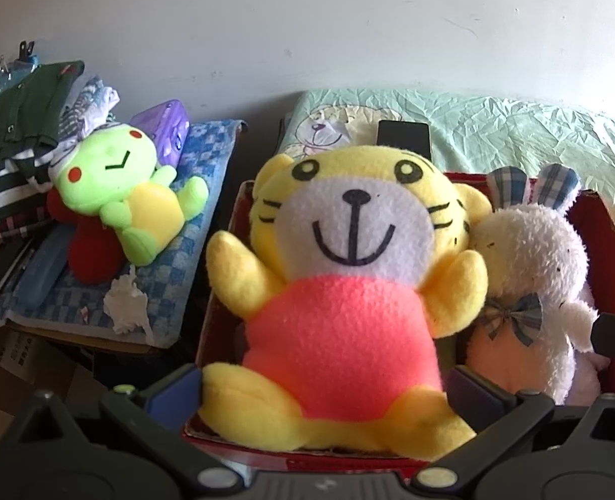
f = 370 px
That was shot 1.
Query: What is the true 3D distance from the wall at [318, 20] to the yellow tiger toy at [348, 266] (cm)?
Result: 51.0 cm
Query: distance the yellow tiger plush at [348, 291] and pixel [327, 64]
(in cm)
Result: 53.1 cm
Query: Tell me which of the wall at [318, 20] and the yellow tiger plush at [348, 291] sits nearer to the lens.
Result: the yellow tiger plush
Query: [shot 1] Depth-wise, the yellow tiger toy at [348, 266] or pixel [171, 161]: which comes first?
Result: the yellow tiger toy at [348, 266]
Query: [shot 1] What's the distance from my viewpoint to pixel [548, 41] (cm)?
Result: 44.3 cm
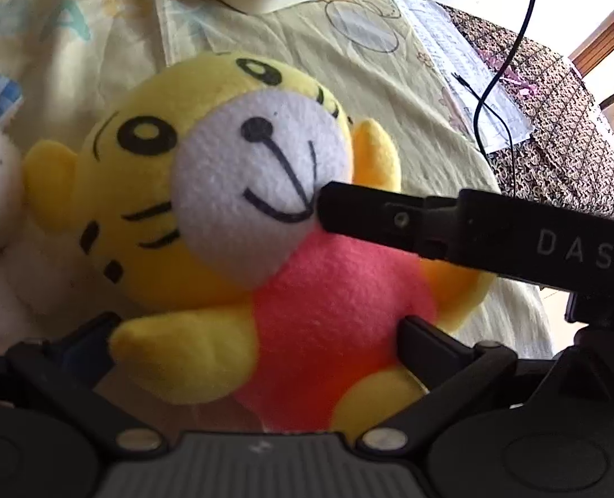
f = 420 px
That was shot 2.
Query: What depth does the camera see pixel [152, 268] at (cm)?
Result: 11.9 cm
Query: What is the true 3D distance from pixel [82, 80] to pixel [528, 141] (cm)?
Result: 62.5 cm
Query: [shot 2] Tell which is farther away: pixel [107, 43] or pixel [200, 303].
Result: pixel [107, 43]
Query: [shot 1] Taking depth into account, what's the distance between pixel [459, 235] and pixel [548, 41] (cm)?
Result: 53.1 cm
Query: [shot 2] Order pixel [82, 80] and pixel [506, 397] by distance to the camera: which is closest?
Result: pixel [506, 397]
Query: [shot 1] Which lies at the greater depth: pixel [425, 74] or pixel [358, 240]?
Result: pixel [425, 74]
